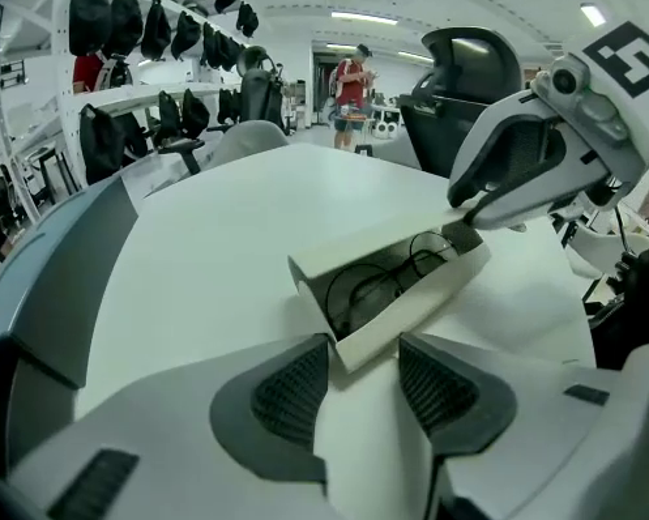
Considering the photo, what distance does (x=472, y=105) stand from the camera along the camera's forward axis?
0.259 m

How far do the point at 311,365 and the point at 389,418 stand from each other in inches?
2.06

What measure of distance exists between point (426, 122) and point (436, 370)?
2.091ft

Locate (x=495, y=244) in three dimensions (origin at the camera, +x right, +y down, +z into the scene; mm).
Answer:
(196, -13, 176)

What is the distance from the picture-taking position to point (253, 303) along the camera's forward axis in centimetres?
14.9

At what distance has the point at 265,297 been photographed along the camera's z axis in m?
0.153

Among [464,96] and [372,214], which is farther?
[464,96]

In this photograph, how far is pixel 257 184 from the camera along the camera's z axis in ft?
0.983

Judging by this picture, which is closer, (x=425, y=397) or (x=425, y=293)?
(x=425, y=397)

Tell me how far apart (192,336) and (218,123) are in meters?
1.654

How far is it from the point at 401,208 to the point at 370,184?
0.079 metres

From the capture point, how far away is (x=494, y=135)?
0.321ft

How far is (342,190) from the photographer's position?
27.8 centimetres

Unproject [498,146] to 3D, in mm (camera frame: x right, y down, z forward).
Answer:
(137, -90, 105)

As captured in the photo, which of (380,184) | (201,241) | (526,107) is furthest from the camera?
(380,184)

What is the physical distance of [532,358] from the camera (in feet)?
0.299

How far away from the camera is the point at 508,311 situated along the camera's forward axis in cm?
12.1

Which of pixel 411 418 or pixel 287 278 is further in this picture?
pixel 287 278

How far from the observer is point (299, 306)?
0.146m

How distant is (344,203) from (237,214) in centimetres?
13.6

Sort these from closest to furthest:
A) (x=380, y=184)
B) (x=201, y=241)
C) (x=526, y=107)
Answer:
(x=526, y=107) < (x=201, y=241) < (x=380, y=184)

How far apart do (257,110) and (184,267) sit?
1.087 meters

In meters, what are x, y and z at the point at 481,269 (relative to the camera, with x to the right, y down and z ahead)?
(0.147, 0.013, 0.152)
